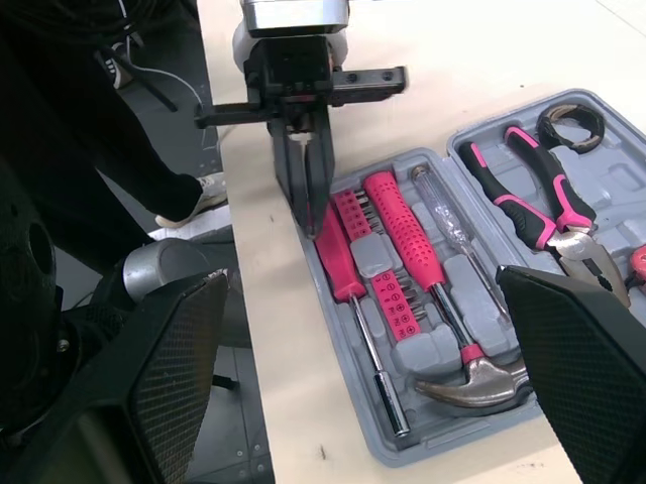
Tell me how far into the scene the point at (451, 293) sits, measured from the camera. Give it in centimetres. 23.8 centimetres
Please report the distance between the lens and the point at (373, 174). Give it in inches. 11.8 inches
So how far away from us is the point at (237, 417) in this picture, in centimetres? 94.0 centimetres
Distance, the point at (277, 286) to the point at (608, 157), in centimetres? 25.3 centimetres
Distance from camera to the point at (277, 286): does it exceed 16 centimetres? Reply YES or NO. YES
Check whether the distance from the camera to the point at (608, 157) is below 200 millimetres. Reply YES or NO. NO
